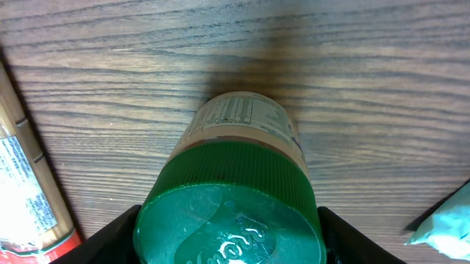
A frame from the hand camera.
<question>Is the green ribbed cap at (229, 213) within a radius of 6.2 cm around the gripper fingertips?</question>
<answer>yep</answer>
